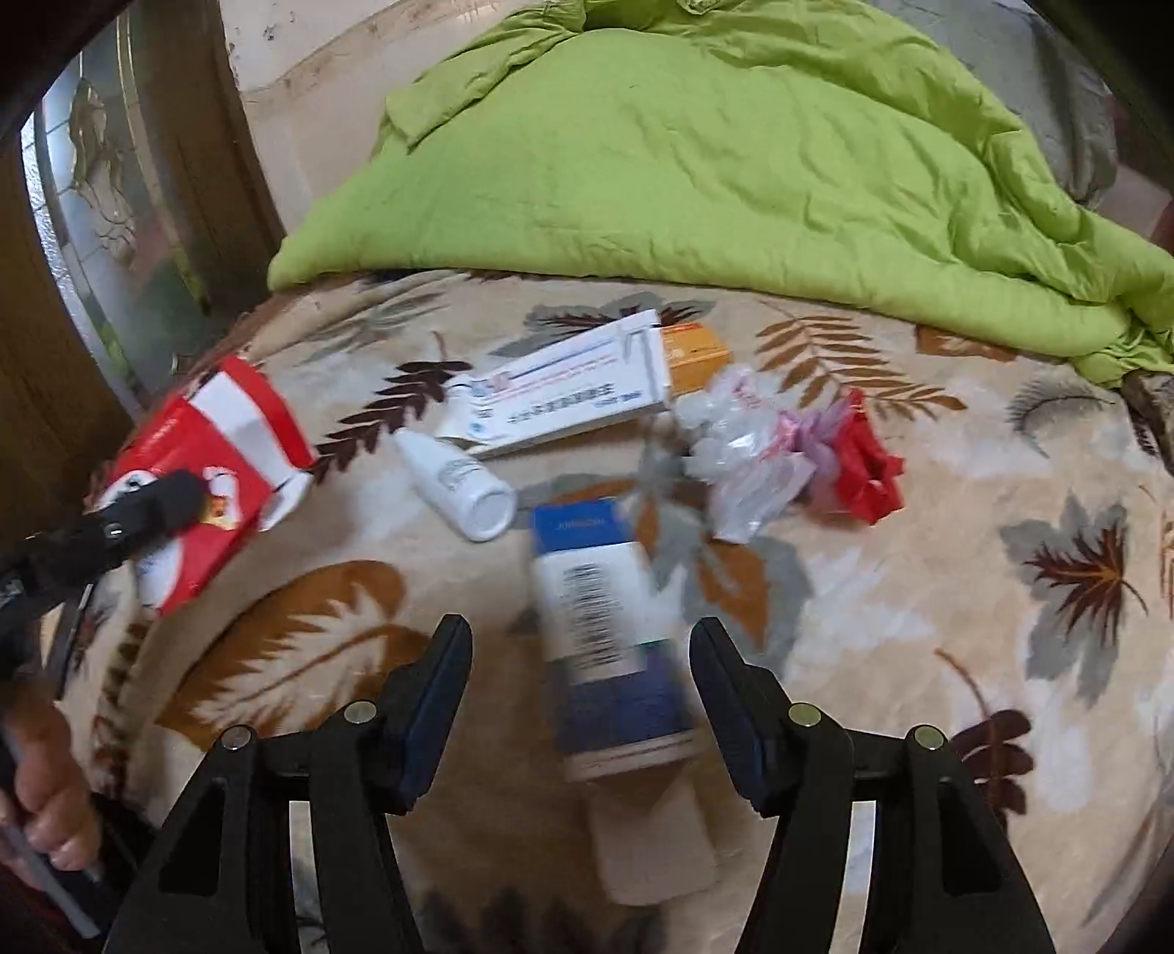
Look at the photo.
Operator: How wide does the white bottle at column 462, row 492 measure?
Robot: About 3.0cm.
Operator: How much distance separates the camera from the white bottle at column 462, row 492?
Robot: About 19.0cm.
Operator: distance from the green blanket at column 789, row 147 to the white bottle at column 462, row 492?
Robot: About 46.9cm.
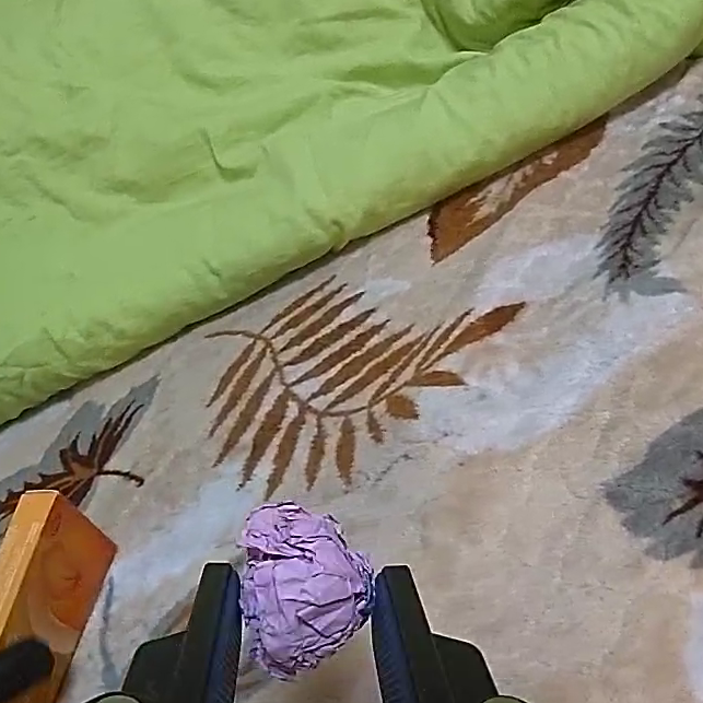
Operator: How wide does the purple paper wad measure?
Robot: About 2.3cm.
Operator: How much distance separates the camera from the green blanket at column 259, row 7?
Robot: About 43.2cm.
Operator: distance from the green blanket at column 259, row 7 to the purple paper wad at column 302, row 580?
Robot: About 45.8cm.
